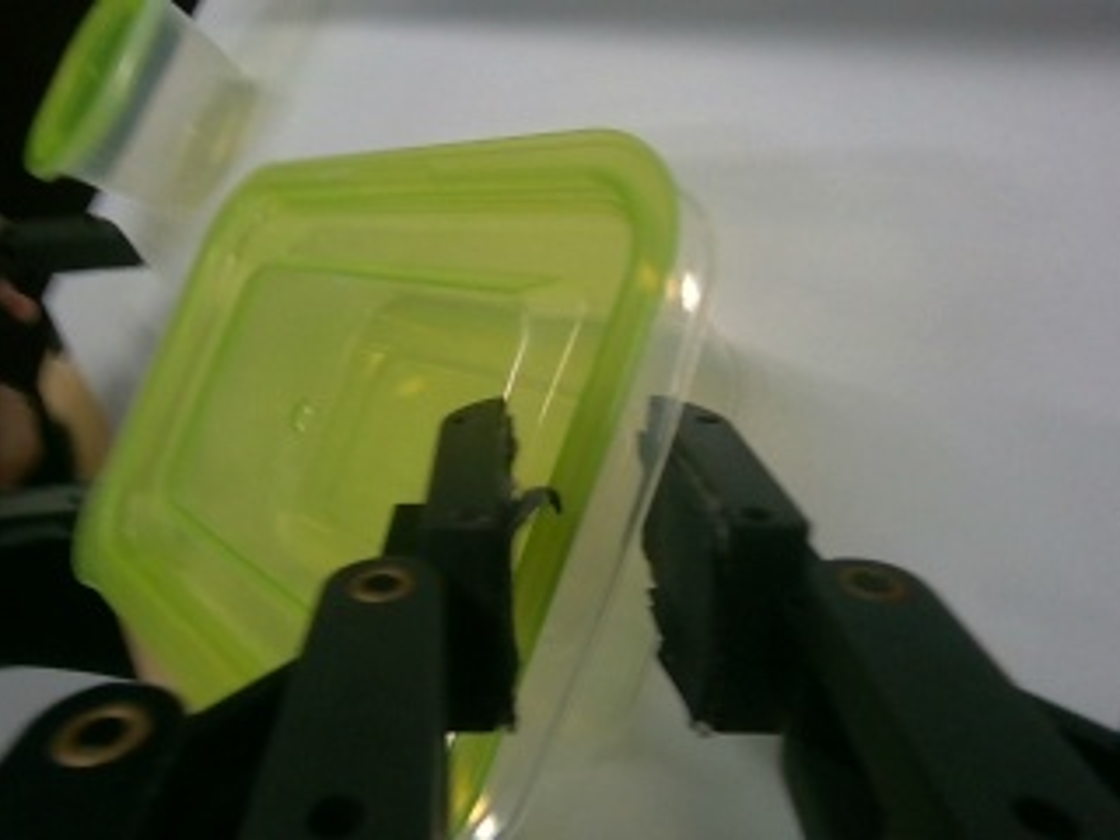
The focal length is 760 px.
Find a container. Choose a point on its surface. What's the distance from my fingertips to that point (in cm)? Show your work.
Where the fingertips would meet: pixel (573, 463), depth: about 11.2 cm
Container: pixel (152, 96), depth: about 31.1 cm
Forward = object depth - fingertip depth = 31.1 - 11.2 = 19.9 cm
Right of the fingertips: about -15.7 cm
Down from the fingertips: about -13.9 cm
Total distance = sqrt(forward^2 + right^2 + down^2) = sqrt(19.9^2 + (-15.7)^2 + (-13.9)^2) = 28.9 cm
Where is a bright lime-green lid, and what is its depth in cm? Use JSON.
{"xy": [64, 138], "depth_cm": 32.6}
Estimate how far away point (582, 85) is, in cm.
20.0
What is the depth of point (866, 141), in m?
0.140
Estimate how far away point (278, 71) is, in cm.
34.3
